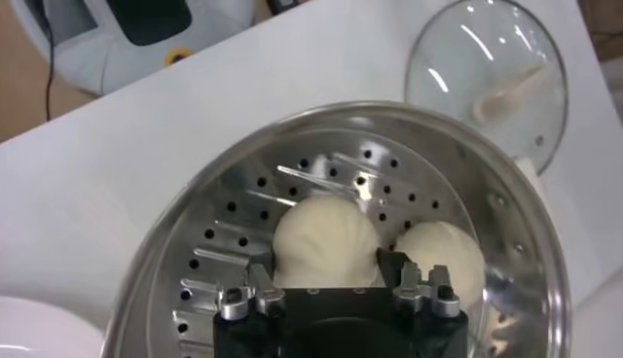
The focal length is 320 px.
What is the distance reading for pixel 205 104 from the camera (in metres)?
0.376

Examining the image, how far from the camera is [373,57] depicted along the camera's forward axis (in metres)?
0.434

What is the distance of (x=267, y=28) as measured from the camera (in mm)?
397

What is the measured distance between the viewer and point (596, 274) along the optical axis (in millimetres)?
504

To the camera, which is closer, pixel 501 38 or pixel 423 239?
pixel 423 239

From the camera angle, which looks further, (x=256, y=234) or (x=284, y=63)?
(x=284, y=63)

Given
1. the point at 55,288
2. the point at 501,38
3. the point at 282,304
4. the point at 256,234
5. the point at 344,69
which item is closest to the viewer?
the point at 282,304

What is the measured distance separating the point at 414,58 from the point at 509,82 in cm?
13.3

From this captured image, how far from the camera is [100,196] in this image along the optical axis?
13.57 inches

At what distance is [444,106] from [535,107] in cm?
17.0

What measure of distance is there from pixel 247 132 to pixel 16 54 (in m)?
0.977

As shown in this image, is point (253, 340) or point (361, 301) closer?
point (253, 340)

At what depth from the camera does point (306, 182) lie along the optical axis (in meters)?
0.251

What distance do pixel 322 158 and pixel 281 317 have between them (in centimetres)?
13.6

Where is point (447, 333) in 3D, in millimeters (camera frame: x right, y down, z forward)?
(56, 64, 137)

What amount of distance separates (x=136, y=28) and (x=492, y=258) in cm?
88.2

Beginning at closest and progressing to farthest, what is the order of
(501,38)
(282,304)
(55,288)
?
(282,304)
(55,288)
(501,38)

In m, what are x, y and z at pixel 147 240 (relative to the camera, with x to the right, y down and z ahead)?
(-0.080, 0.028, 0.153)

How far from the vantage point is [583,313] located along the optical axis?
0.496m

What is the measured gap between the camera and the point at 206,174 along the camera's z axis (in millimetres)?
160

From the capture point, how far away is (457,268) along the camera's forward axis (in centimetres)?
24.0

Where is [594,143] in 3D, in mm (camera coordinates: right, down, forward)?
(462, -65, 529)
